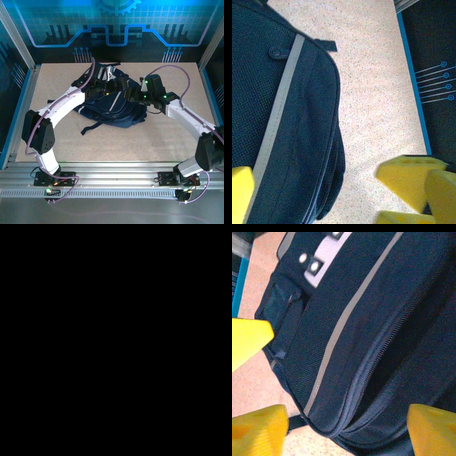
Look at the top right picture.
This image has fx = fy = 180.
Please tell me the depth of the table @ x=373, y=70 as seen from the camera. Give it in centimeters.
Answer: About 48.6 cm.
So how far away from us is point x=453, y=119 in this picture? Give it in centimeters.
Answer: It's about 60.1 cm away.
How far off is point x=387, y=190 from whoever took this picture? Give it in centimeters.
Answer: 45.4 cm or so.
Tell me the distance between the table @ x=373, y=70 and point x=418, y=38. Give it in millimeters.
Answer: Roughly 277 mm.
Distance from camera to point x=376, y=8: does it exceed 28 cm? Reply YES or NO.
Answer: YES.
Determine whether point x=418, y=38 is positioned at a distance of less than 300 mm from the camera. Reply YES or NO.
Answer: NO.
